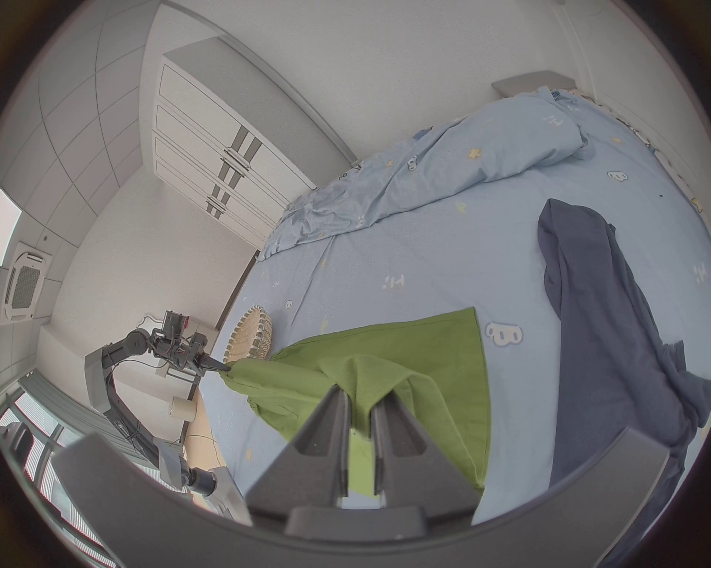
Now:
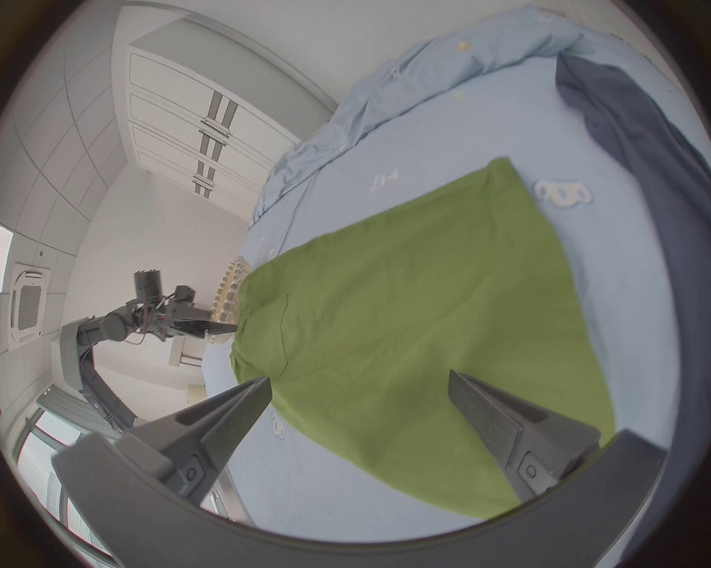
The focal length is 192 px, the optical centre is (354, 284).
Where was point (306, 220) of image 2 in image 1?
[324, 288]
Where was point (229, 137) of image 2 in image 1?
[249, 170]
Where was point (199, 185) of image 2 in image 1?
[211, 206]
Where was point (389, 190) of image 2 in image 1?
[396, 294]
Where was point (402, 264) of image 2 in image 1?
[400, 364]
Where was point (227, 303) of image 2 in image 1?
[253, 349]
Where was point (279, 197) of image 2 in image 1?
[294, 245]
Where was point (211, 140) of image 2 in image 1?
[231, 169]
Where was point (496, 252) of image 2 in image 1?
[452, 370]
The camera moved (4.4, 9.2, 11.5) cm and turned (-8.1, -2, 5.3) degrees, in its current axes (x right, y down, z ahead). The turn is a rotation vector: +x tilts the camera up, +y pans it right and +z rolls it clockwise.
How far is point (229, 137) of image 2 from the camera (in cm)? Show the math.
Match in image 1: (249, 170)
Lens distortion: too large to triangulate
Depth ≈ 98.8 cm
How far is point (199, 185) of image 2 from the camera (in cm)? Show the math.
Match in image 1: (211, 206)
Lens distortion: too large to triangulate
Depth ≈ 157.2 cm
